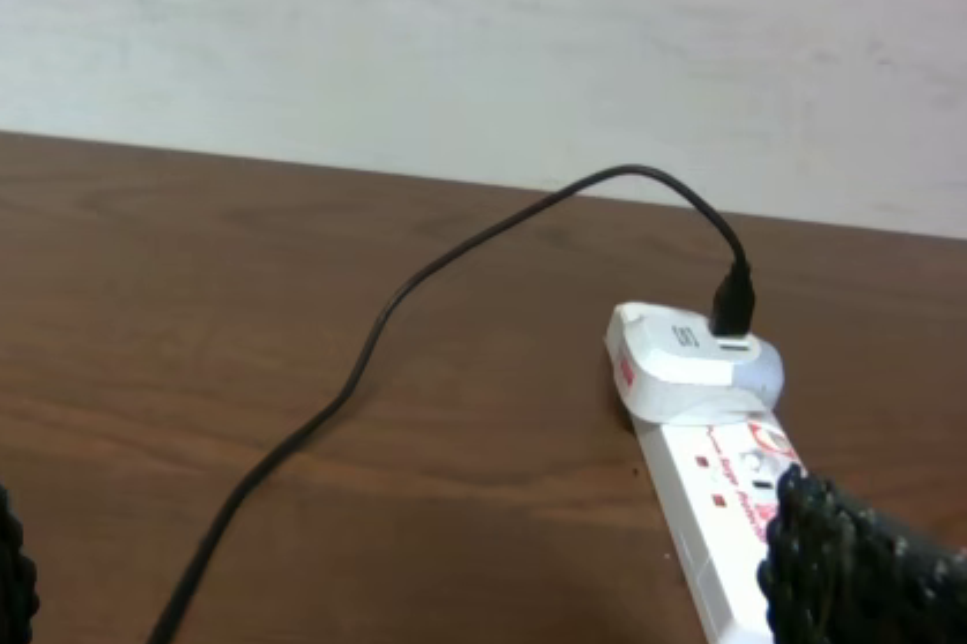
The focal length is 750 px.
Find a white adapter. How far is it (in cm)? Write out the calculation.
Location: (698, 379)
Edge pixels: (661, 504), (794, 457)
Size in the image = √((794 - 661)² + (504 - 457)²) = 141 px
Physical size ≈ 6.3 cm
Distance from the camera = focal length · physical size / size in the image = 750 · 6.3 / 141 = 33.5 cm
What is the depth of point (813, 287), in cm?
51.8
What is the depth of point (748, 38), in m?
0.548
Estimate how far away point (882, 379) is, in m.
0.429
